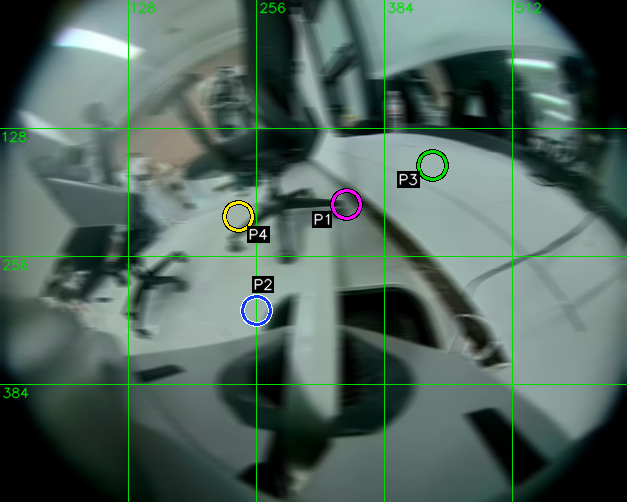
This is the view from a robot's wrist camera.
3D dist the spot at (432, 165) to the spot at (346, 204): 0.67m.
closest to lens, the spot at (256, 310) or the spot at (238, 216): The spot at (256, 310).
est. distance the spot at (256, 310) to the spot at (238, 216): 1.04m.
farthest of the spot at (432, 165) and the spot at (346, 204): The spot at (346, 204).
